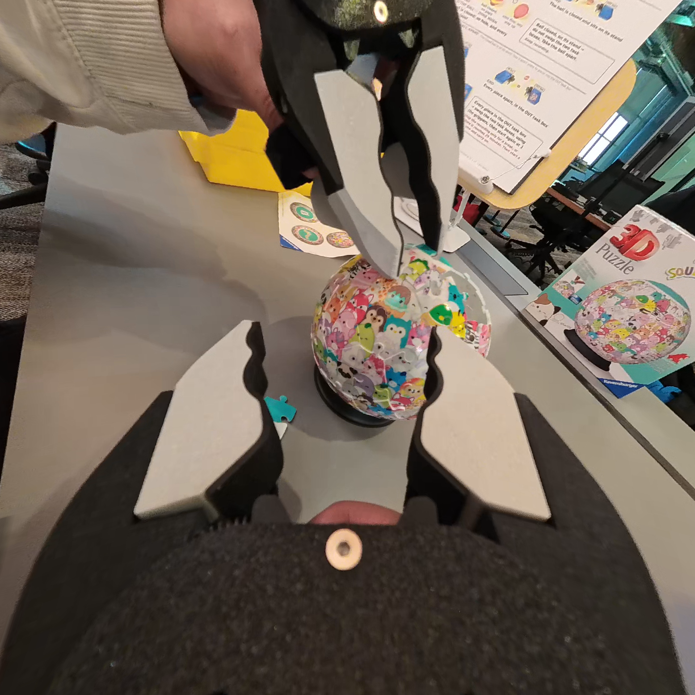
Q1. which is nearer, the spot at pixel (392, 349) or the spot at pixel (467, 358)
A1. The spot at pixel (467, 358)

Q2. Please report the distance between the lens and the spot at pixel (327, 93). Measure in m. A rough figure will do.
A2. ~0.12m

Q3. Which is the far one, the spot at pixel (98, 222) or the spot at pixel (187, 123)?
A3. The spot at pixel (98, 222)

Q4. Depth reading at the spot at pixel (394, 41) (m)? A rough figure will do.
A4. ~0.13m

